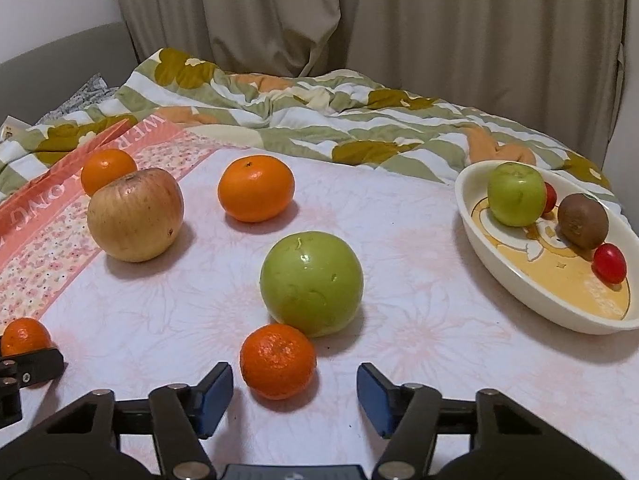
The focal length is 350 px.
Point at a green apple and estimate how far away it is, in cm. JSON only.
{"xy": [312, 274], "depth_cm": 16.6}
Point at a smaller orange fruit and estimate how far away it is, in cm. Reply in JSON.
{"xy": [278, 357], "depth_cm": 15.4}
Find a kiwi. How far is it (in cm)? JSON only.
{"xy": [583, 217], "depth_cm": 21.0}
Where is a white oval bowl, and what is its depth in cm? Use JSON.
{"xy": [471, 187], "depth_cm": 25.8}
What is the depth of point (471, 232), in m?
0.20
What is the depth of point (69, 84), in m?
1.05
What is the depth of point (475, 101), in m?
1.09
